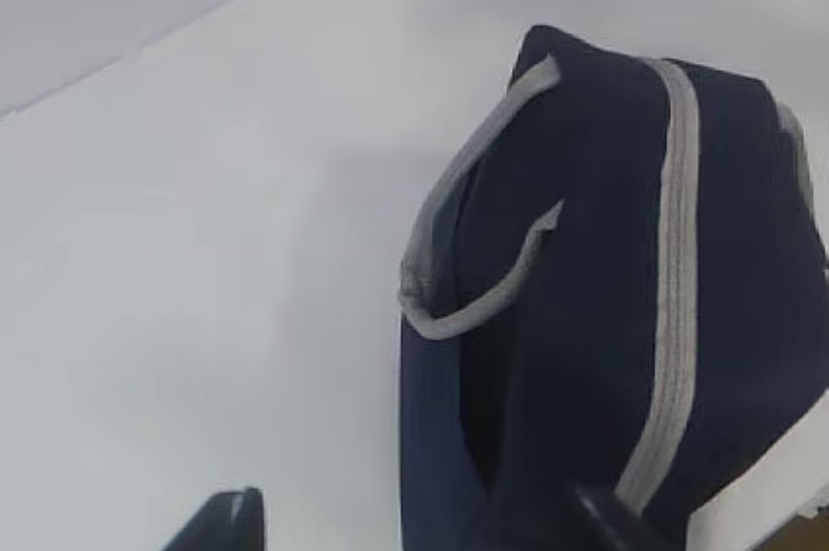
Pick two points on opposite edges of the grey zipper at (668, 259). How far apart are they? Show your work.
Real size: about 18.4 cm
Edge pixels: (652, 496), (681, 69)
Apparent size = sqrt((681 - 652)^2 + (496 - 69)^2) = 428 px
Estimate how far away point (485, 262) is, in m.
0.456
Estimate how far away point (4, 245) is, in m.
0.648
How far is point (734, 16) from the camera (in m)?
0.704
